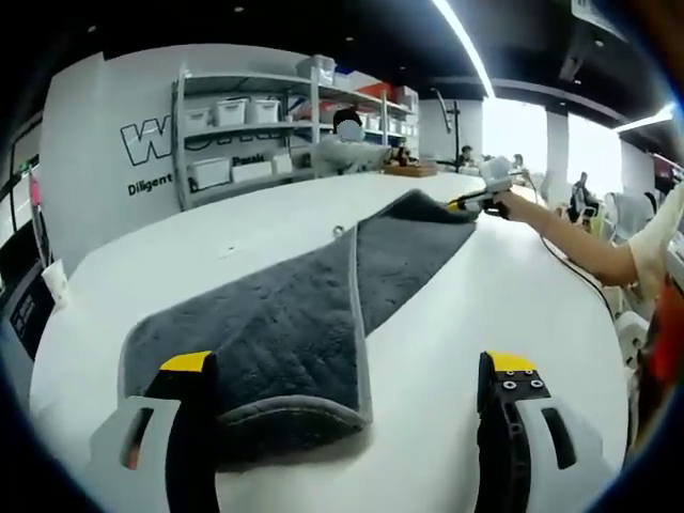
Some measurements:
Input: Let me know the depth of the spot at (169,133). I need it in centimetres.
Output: 155.4 cm
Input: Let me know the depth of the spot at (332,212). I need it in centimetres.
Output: 55.0 cm
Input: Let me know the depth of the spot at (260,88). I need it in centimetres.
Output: 199.1 cm
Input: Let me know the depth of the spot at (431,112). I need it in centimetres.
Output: 484.4 cm
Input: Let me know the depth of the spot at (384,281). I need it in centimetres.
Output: 25.4 cm
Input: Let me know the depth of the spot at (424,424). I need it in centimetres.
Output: 10.9 cm
